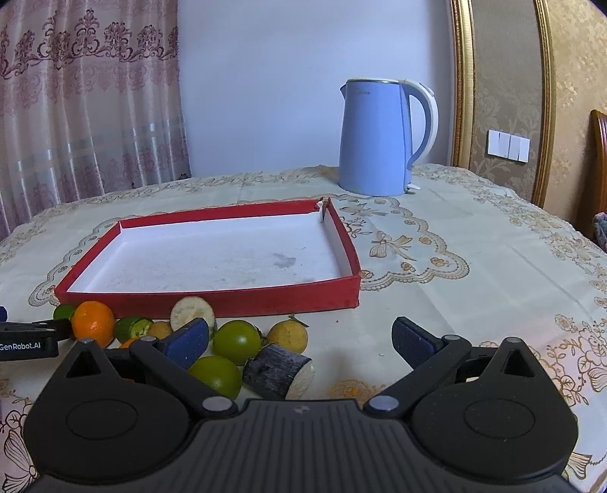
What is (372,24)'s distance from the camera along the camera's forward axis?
80.3 cm

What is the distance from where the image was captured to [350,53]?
89.6 centimetres

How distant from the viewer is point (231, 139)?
48.53 inches

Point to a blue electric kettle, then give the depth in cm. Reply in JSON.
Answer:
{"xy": [375, 137], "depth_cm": 48.6}

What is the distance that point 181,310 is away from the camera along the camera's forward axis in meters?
0.204

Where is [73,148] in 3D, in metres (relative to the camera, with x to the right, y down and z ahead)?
(-0.883, -0.404, 0.781)

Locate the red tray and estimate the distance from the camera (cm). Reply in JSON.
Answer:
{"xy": [212, 300], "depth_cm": 23.3}

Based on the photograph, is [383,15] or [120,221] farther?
[383,15]

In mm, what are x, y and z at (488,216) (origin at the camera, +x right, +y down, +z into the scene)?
(347, -66, 438)

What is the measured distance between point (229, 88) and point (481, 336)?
130.9cm

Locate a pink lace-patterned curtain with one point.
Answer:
[87,106]

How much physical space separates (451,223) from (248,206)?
31.7 cm

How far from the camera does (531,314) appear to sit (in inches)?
8.50

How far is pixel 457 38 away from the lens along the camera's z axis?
2.106ft

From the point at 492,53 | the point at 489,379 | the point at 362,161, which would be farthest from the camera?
the point at 492,53

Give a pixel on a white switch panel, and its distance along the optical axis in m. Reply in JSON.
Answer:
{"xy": [507, 145], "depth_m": 0.752}

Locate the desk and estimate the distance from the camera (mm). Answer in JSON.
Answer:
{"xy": [474, 228], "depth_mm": 396}

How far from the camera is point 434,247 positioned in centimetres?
34.6

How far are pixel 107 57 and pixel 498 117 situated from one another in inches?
58.76

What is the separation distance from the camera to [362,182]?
20.84 inches

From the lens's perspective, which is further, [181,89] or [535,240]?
[181,89]

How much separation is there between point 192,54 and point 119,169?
26.02 inches
